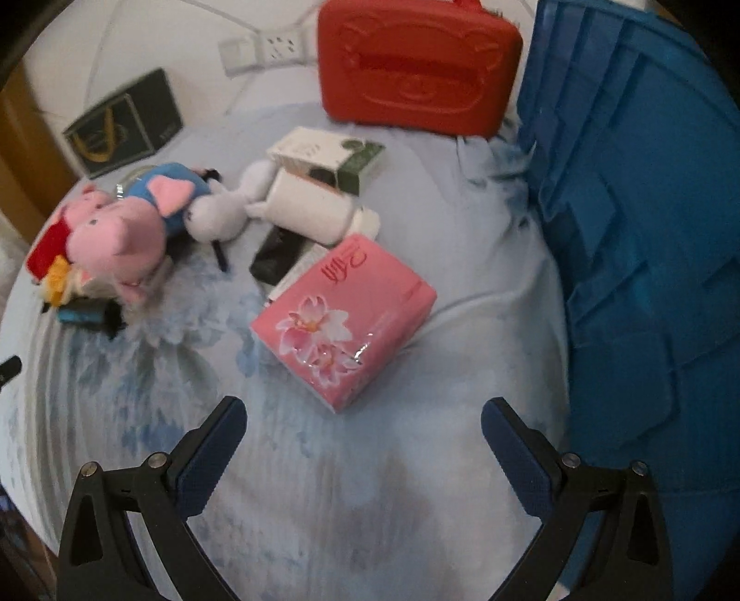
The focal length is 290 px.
Which is at less depth: the point at column 179, row 161 or the point at column 554, row 426?
=> the point at column 554, row 426
I want to know how far the point at column 362, row 197 is from the camera. Use m.
=> 0.304 m
Say which is more distant from the camera: the point at column 265, row 359 or the point at column 493, row 150.
=> the point at column 493, row 150
